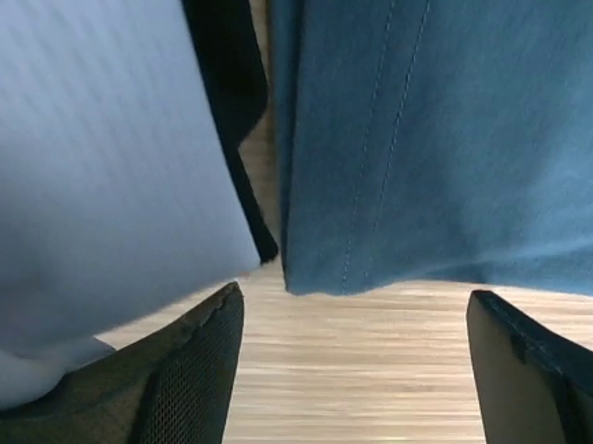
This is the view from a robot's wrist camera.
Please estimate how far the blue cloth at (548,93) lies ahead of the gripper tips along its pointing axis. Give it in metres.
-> 0.008 metres
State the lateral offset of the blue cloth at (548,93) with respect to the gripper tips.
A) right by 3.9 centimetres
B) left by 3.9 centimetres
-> A
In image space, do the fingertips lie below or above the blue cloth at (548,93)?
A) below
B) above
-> A
